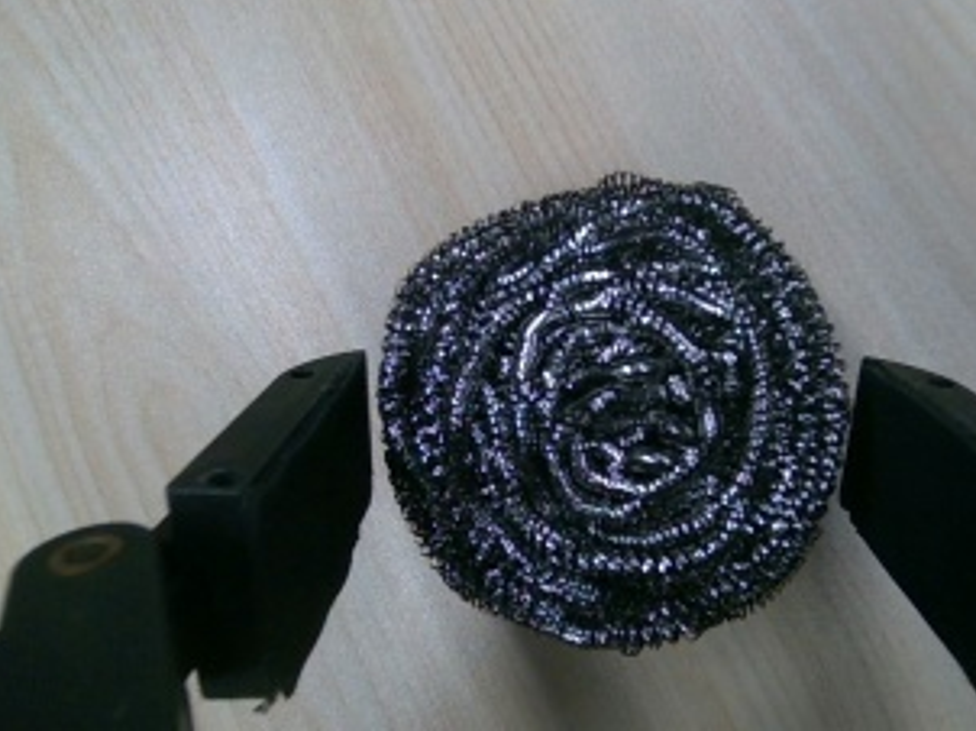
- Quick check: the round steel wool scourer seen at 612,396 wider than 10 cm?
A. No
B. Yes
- A
